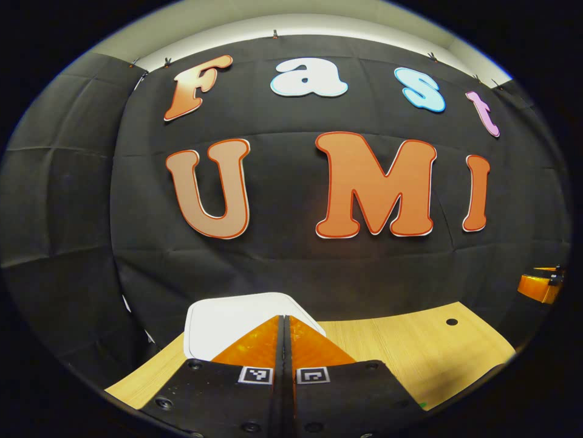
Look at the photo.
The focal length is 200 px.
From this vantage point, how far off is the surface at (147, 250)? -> about 58.0 cm
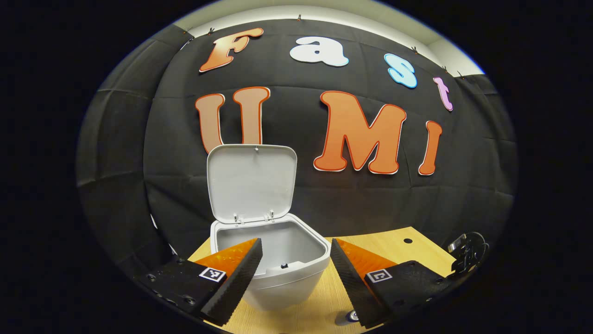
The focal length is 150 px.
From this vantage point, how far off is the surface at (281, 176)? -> about 36.7 cm
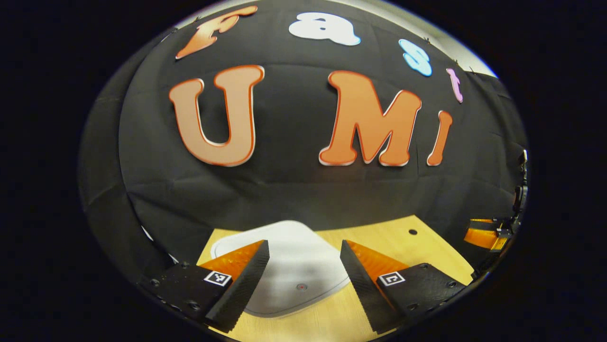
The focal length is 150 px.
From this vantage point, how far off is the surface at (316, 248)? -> about 28.3 cm
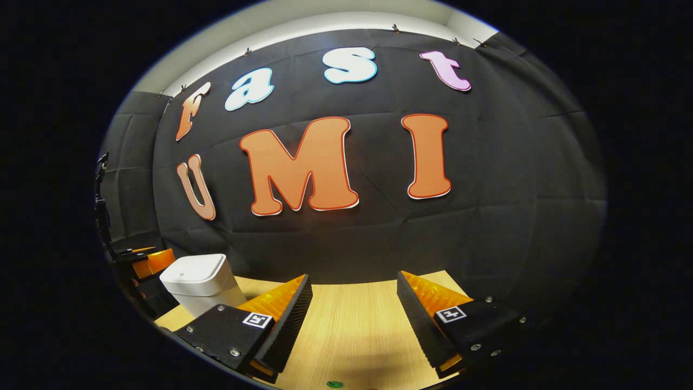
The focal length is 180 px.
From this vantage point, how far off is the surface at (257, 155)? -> about 53.2 cm
